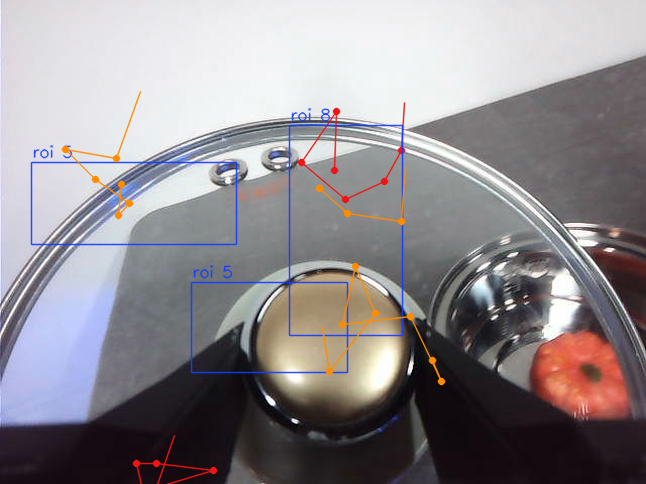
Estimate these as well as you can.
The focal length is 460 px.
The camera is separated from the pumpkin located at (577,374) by 368 millimeters.
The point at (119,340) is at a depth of 668 millimeters.
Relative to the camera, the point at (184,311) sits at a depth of 672 millimeters.
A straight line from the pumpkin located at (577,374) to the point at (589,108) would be 587 millimeters long.
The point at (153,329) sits 663 millimeters from the camera.
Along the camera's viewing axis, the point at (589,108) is 784 millimeters out.
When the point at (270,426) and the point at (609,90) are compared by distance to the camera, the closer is the point at (270,426).
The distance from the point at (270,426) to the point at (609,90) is 915 millimeters.
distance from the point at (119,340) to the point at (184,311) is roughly 101 millimeters
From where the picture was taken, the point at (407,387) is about 104 millimeters away.
